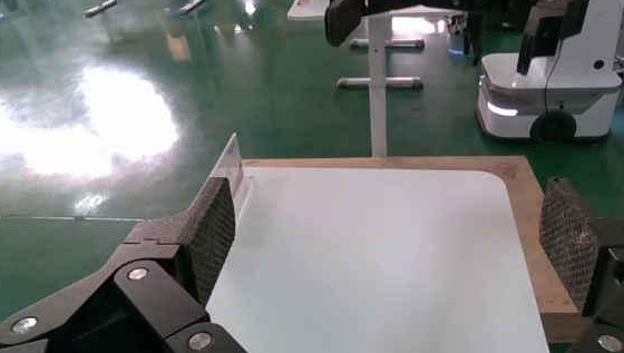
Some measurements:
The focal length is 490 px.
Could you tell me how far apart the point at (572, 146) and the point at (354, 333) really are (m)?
2.10 m
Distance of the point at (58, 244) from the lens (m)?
2.18 m
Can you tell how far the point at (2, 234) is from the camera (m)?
2.26 m
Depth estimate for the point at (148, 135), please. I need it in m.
2.92 m
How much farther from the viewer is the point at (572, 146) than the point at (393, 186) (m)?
1.38 m
